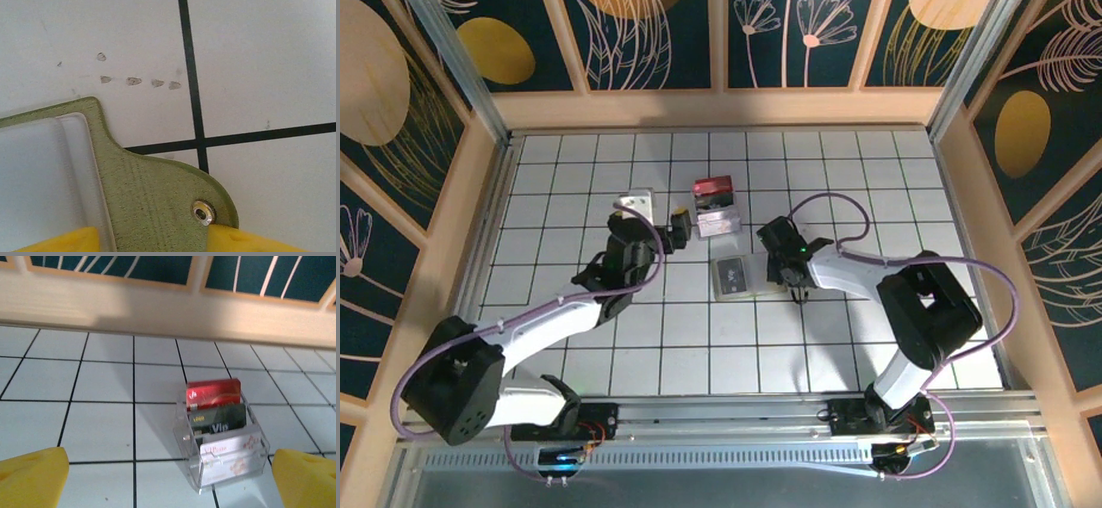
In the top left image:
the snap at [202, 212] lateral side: right
